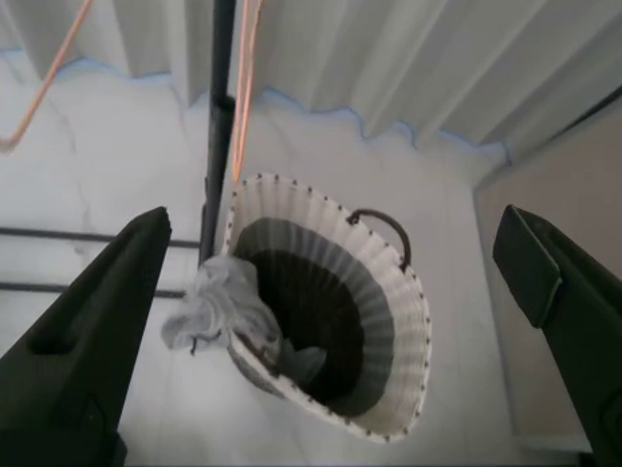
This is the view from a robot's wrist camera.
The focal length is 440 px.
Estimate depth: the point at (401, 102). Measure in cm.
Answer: 136.5 cm
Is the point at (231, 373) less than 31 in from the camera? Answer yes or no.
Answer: no
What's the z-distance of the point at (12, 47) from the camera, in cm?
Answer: 127.1 cm
